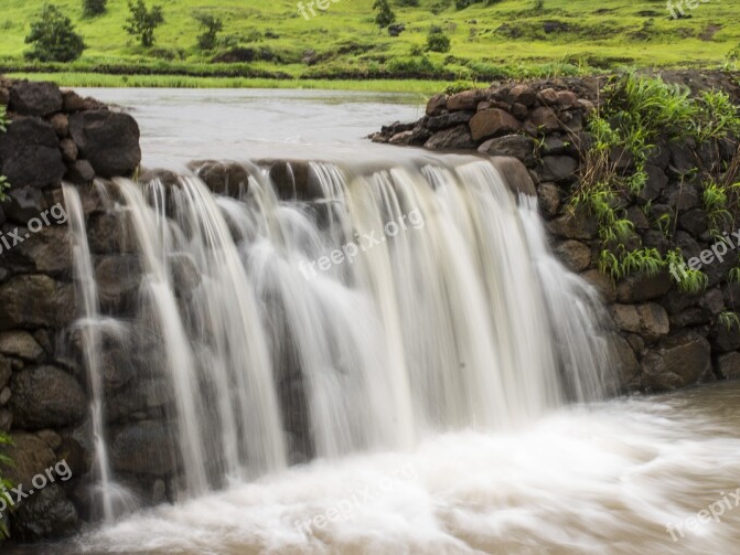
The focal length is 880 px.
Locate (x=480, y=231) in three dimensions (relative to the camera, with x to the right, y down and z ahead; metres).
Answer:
(1.00, -0.42, 7.93)

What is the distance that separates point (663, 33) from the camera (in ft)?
95.8

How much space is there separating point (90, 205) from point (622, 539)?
404 centimetres

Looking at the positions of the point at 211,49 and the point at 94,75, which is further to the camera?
the point at 211,49

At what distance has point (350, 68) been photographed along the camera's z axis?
23.6m

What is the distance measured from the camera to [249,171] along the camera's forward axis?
690 cm

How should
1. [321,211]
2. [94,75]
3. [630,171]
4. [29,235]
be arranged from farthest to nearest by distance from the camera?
[94,75]
[630,171]
[321,211]
[29,235]

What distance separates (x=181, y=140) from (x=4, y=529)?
4.58 m

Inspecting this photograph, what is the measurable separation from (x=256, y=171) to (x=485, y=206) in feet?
7.43

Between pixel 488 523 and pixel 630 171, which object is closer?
pixel 488 523

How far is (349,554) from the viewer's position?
514cm

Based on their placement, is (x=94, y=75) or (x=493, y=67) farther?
(x=493, y=67)

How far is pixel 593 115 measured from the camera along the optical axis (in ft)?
29.9

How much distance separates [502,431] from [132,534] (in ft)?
10.6

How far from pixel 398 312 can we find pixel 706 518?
281 centimetres

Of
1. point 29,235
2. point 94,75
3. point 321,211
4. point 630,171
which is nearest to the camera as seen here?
point 29,235

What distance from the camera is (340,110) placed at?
14.7m

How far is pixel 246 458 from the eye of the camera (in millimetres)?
6184

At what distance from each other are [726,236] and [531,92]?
2624 millimetres

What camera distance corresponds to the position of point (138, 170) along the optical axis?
20.7 ft

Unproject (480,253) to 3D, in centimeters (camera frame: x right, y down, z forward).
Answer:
(99, -22, 788)

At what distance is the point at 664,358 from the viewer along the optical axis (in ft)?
28.6

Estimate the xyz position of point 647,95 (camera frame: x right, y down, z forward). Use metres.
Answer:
(2.98, -1.95, 9.40)
